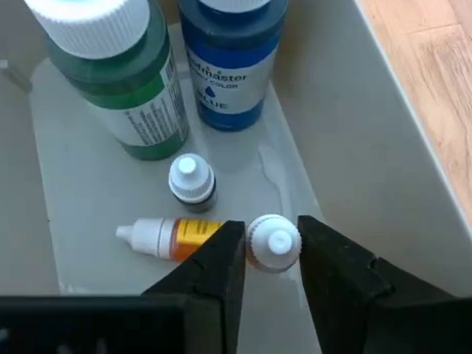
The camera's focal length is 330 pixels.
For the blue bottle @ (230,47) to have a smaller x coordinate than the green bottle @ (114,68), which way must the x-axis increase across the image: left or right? Left
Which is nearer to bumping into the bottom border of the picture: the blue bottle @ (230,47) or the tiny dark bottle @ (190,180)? The tiny dark bottle
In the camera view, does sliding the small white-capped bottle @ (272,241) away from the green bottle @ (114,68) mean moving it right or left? Right
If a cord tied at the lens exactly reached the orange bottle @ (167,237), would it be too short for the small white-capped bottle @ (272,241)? No
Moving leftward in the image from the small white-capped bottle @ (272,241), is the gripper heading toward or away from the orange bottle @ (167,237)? Toward
